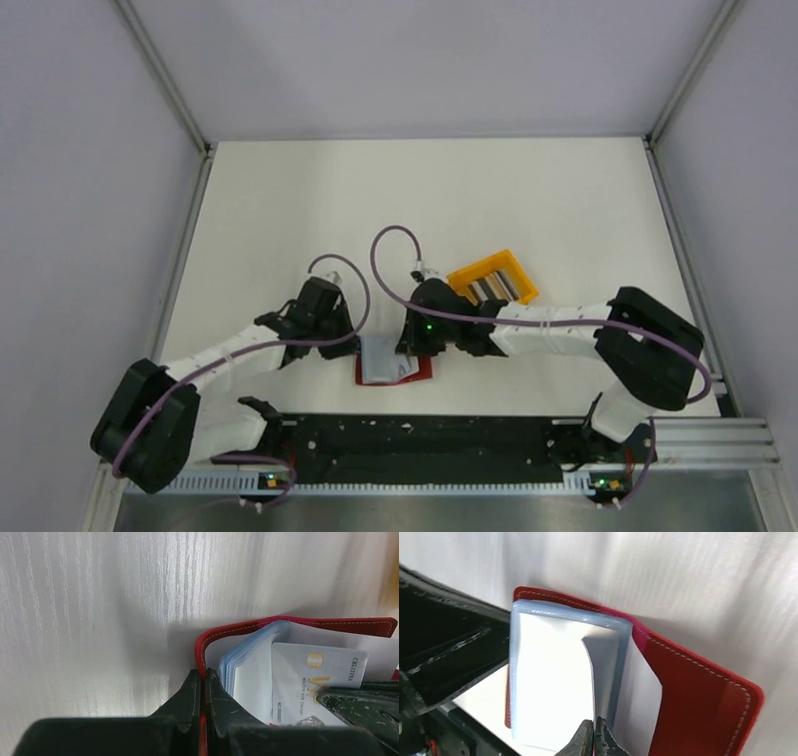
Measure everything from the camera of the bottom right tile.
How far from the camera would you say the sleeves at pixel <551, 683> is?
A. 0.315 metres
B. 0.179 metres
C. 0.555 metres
B. 0.179 metres
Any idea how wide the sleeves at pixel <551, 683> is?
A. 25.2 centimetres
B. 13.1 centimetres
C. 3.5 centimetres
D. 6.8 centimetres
D. 6.8 centimetres
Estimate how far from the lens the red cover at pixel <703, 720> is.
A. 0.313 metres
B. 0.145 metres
B. 0.145 metres
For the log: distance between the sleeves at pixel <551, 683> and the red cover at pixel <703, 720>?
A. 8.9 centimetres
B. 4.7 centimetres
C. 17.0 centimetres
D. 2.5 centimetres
A. 8.9 centimetres
